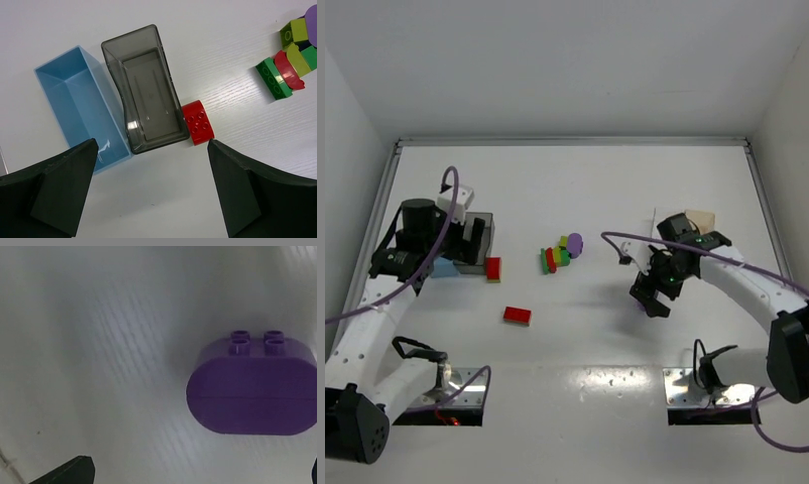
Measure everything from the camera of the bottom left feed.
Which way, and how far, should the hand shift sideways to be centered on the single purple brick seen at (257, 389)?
right 2.4 centimeters
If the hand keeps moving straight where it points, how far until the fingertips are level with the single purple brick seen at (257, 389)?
about 3.1 centimeters
